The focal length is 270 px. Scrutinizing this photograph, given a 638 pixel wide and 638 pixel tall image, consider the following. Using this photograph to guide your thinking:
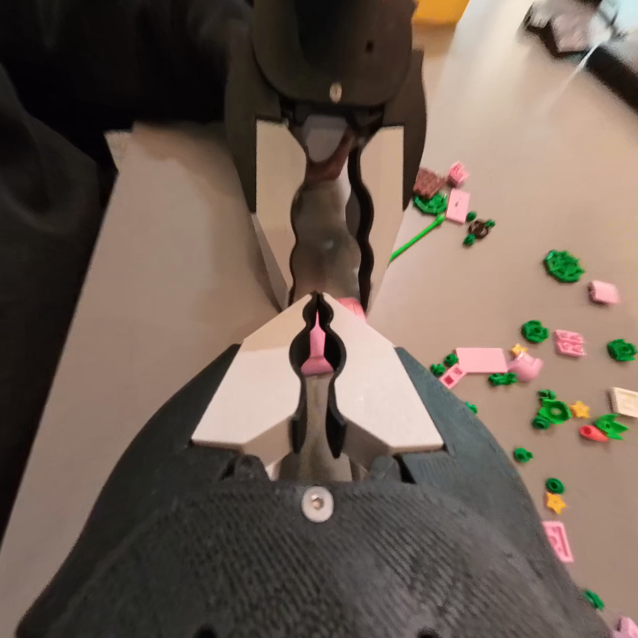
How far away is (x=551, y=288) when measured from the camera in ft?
0.676

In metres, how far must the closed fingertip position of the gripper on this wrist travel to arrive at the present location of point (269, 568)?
0.123

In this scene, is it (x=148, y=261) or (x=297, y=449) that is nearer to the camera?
(x=297, y=449)

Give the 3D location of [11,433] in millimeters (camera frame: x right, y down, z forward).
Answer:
(-156, 58, 136)

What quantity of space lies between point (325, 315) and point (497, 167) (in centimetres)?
25.3

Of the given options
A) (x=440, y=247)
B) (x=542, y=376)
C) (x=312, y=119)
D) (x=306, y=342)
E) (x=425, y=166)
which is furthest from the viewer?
(x=425, y=166)

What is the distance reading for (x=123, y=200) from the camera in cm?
20.4

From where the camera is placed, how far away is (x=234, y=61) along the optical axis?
0.386 ft

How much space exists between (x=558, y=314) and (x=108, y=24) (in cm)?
38.8

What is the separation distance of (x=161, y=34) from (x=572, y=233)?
0.356 metres

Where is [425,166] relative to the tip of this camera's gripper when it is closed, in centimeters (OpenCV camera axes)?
(9.7, -12.5, 9.2)

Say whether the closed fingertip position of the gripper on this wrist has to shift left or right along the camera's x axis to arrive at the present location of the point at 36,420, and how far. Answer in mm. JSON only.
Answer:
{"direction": "left", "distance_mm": 154}

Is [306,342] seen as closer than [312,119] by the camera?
Yes

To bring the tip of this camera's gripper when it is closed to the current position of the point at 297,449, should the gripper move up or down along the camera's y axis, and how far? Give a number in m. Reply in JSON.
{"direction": "down", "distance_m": 0.052}

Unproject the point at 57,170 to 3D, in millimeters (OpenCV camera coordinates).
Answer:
(-183, -104, 187)

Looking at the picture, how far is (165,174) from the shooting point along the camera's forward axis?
0.711 feet

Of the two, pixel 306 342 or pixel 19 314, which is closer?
pixel 306 342

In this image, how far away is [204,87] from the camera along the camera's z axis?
0.216m

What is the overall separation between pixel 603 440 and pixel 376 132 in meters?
0.223

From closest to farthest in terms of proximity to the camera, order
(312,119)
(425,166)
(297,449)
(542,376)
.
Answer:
(297,449) → (312,119) → (542,376) → (425,166)

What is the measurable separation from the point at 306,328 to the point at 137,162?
0.226 m

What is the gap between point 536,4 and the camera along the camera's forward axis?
35.2 centimetres

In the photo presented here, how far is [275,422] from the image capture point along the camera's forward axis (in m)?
0.068

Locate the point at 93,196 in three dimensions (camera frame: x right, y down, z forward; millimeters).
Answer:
(-170, -92, 203)

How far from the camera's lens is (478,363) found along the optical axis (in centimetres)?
17.6

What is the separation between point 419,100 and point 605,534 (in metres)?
0.252

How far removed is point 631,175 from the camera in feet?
0.867
